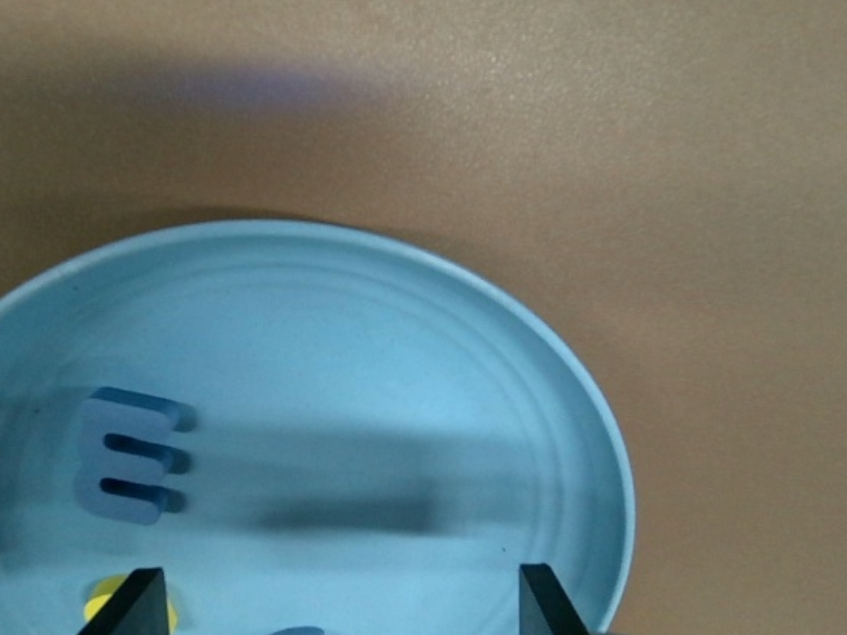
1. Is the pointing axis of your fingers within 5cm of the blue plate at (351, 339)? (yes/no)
No.
